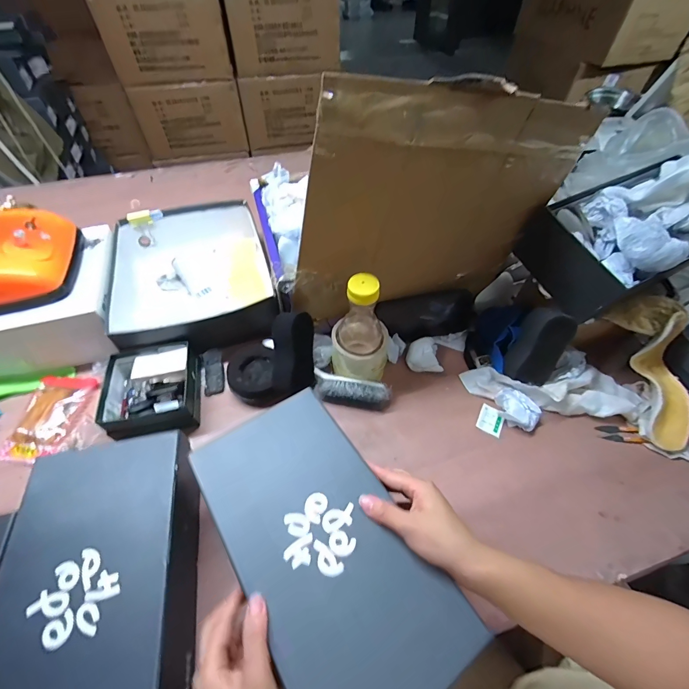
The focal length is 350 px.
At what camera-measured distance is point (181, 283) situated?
687 millimetres

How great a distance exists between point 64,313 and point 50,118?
3.960 ft

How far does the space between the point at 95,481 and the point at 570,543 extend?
560 millimetres

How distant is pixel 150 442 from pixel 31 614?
167 mm

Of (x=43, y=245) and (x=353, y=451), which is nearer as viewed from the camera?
(x=353, y=451)

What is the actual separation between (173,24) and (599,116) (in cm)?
176.6

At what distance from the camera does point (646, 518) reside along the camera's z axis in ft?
1.461

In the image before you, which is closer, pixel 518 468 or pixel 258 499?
pixel 258 499

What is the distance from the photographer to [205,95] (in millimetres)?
1625

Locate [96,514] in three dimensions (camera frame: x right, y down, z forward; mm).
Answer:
(-261, 178, 363)

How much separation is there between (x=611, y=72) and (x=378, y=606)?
2.481m

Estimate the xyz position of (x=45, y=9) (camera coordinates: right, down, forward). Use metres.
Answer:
(-1.145, -1.282, 1.322)

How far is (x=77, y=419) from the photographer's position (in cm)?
52.1

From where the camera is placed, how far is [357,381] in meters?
0.530

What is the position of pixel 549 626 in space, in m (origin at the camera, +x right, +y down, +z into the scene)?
(0.169, 0.232, 0.285)

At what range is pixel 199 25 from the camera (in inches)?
56.58

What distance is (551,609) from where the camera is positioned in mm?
283

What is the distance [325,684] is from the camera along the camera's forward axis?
0.887ft

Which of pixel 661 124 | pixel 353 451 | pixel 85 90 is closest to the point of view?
pixel 353 451

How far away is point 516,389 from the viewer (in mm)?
533

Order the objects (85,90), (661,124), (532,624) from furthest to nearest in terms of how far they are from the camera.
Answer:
(85,90)
(661,124)
(532,624)

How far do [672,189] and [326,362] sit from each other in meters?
0.521

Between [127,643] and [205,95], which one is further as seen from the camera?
[205,95]
